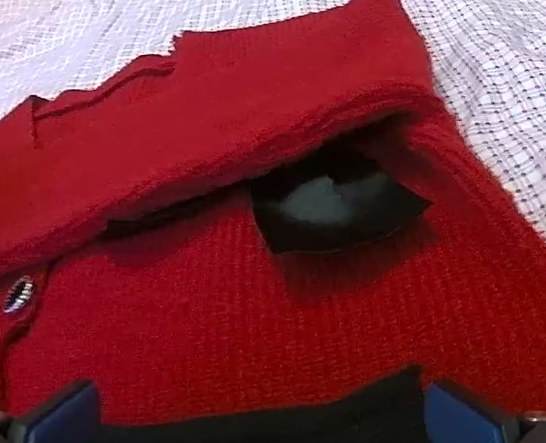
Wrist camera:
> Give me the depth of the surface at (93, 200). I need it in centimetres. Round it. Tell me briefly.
The surface at (93, 200) sits 25 cm from the camera.
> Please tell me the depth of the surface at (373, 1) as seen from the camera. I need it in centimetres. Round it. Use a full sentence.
The camera's distance to the surface at (373, 1) comes out to 33 cm.
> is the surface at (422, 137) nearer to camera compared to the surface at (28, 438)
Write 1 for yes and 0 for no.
0
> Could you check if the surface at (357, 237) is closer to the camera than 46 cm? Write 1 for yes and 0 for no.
1
